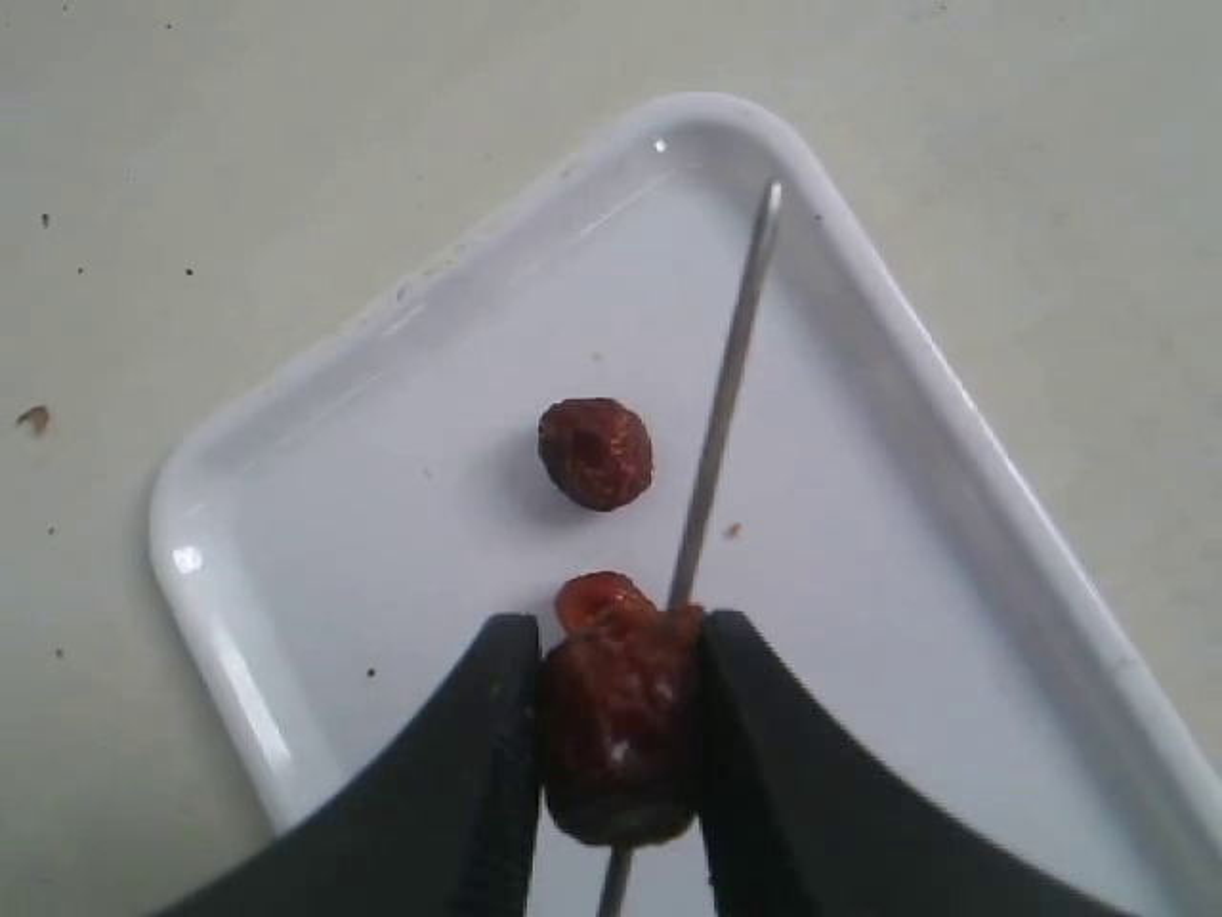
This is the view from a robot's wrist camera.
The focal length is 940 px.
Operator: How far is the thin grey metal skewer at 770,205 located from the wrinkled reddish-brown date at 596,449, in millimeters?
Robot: About 65 mm apart.
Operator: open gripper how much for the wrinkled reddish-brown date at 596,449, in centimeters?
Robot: Around 2.5 cm across.
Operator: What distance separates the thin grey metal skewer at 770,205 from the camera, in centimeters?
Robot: Approximately 20.4 cm.
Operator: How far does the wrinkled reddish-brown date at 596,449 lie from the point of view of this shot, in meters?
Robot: 0.201 m.
